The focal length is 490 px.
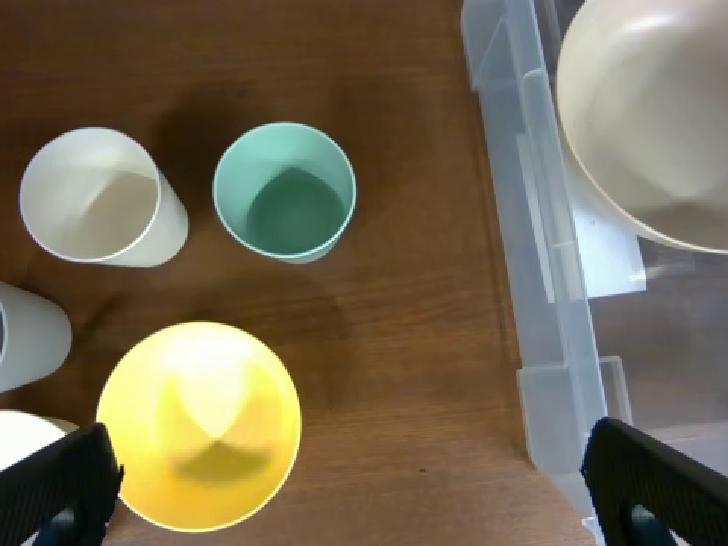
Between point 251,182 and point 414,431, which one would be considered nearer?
point 251,182

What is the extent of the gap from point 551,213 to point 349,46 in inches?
9.02

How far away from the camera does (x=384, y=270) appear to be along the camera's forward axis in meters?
0.348

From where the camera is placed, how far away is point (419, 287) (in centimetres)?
34.7

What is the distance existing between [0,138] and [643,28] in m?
0.478

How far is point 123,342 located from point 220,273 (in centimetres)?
8.1

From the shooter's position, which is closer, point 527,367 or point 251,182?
point 251,182

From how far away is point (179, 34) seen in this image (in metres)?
0.372

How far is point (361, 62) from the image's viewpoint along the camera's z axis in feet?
1.217

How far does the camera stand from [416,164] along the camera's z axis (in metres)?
0.360

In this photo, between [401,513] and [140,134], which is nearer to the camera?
[401,513]

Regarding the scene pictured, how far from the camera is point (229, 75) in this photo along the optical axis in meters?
0.368

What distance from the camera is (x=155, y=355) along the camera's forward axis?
30.6 cm

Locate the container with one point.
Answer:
[534,273]

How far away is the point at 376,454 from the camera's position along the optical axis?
33.0cm

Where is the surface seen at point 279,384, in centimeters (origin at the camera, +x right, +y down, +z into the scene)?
(-5.5, 7.3, 32.0)

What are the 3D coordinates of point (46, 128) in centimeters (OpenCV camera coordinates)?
(-23.6, -10.8, 35.9)

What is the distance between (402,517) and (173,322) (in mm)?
204
